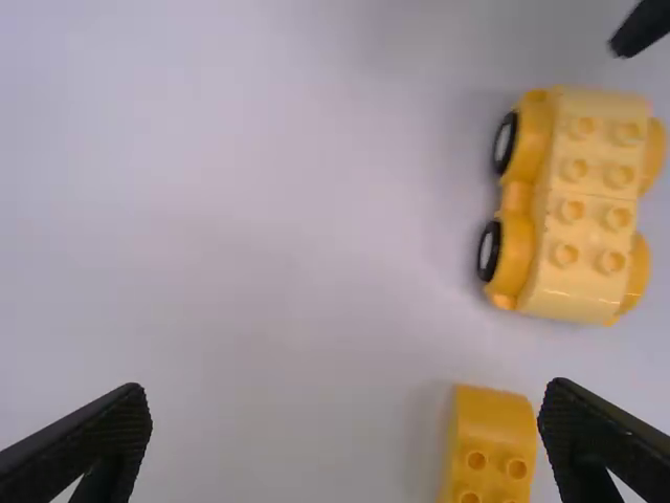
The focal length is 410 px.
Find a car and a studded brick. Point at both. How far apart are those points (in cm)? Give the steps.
Car: at (581, 204), depth ≈ 14.9 cm
Studded brick: at (491, 445), depth ≈ 16.3 cm
Offset in the image plane ≈ 9.9 cm
Depth offset = 16.3 − 14.9 = 1.4 cm
Distance = √(offset in the image plane² + depth offset²) = √(9.9² + 1.4²) = 10.0 cm
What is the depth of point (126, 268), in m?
0.204
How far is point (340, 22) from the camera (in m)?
0.203
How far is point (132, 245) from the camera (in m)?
0.205
